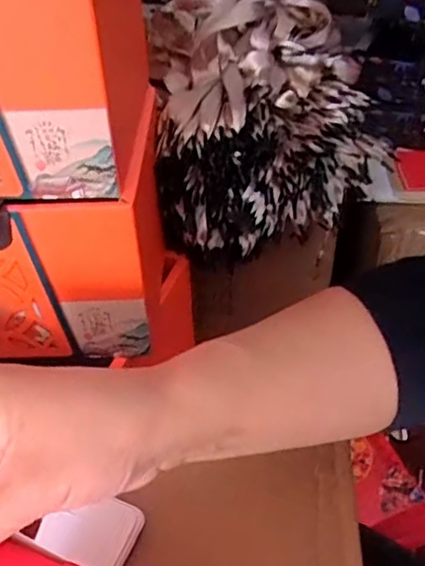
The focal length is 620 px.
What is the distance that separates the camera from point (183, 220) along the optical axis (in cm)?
69.4

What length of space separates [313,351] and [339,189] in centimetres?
46.0

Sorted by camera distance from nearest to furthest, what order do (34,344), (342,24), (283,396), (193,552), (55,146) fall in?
(283,396)
(193,552)
(55,146)
(34,344)
(342,24)

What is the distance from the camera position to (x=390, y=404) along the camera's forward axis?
0.986ft

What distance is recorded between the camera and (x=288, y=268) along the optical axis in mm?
826

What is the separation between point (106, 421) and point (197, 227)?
19.18 inches

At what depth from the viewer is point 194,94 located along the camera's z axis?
2.209ft

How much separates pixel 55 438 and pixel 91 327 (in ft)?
1.216

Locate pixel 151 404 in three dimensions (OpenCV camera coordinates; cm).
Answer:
(-2.5, 4.9, 24.6)

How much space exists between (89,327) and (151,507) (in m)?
0.285

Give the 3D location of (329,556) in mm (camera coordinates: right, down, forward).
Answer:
(64, 149, 331)

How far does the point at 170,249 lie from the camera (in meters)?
0.780

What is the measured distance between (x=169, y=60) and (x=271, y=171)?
7.98 inches

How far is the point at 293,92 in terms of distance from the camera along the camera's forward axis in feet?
2.112

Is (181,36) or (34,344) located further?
(181,36)

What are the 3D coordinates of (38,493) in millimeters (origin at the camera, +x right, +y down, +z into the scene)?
(-66, 79, 229)

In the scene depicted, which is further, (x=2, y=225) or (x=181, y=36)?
(x=181, y=36)

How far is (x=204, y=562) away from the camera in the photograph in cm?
32.5

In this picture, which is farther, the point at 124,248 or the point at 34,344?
the point at 34,344

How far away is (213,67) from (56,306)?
0.334 metres

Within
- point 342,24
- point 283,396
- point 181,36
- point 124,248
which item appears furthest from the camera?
point 342,24

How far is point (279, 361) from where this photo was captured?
0.903 ft

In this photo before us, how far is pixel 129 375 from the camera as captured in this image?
260 mm
